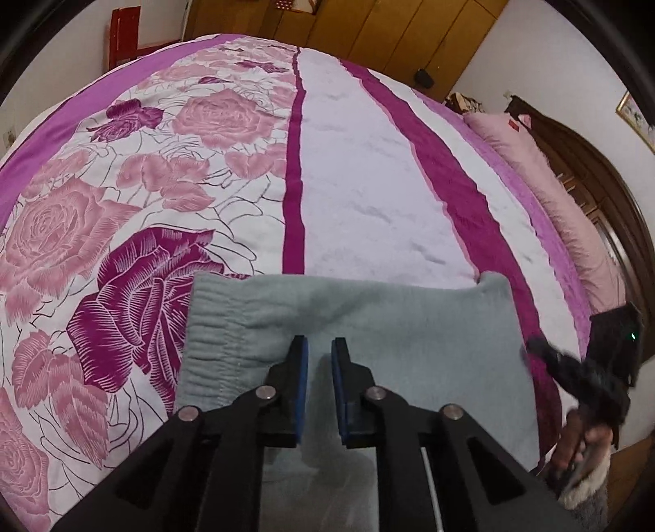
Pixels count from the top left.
Comparing the folded pants seen at (368, 327) with the bed seen at (368, 196), the object at greater depth is the bed.
From the camera, pixel (437, 153) is more distant than pixel (355, 307) by 266 mm.
Pixel (322, 275) sits 172 mm from the camera.
The camera depth at pixel (291, 127) is 265 mm.
By my estimate, pixel (357, 389) is 91 mm from the camera.
Pixel (329, 122) lies at roughly 308 mm from the camera.
Pixel (355, 307) and pixel (437, 153) are 450 mm apart.
From the lens, pixel (389, 79) is about 970 mm away.
